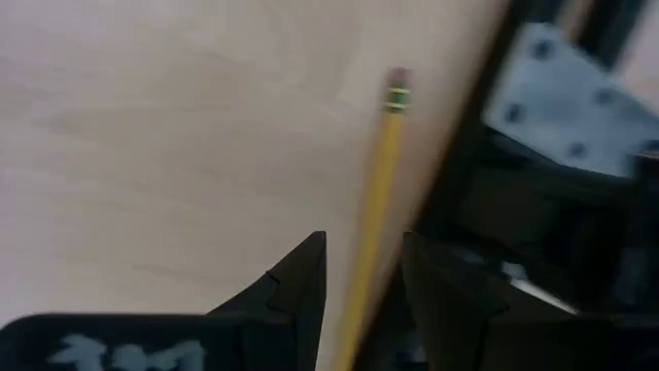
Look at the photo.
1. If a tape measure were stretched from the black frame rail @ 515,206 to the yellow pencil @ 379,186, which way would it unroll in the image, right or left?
left
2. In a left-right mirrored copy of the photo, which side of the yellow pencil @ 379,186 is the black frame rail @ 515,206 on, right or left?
left
